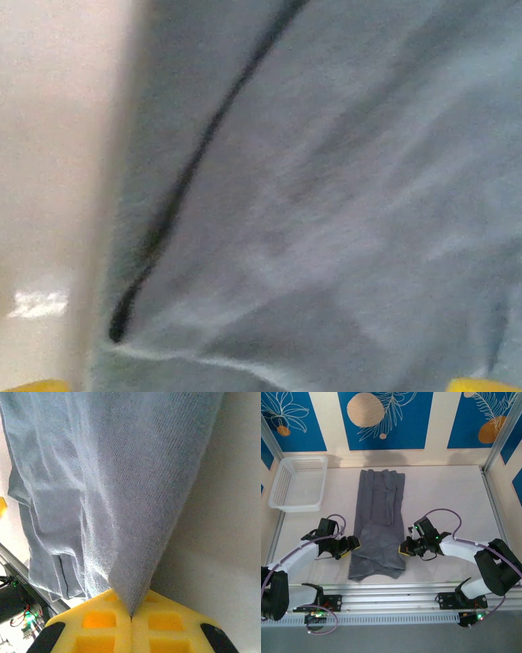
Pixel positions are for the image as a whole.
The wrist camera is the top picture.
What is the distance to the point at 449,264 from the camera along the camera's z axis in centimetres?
15.5

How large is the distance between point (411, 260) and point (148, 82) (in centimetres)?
8.5

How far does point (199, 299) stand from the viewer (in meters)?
0.11

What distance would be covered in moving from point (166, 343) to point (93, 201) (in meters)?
0.03

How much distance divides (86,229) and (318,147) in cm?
5.1

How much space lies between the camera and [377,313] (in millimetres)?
144

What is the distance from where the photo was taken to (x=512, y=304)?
0.18m

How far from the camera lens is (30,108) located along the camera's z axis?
93 millimetres

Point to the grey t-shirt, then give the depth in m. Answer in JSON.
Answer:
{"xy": [399, 194], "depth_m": 0.132}

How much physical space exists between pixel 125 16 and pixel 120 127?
0.02 meters

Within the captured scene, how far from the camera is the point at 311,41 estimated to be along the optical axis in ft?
0.36

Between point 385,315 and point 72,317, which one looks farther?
point 385,315

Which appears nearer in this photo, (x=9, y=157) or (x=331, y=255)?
(x=9, y=157)

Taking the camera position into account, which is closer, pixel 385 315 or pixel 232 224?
pixel 232 224

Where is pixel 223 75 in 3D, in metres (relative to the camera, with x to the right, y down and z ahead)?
(-0.007, -0.024, 0.105)

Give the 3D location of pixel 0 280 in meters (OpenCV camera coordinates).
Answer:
(-0.049, 0.016, 0.098)

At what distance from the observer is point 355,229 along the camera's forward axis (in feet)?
0.42

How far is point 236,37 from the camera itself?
4.11 inches
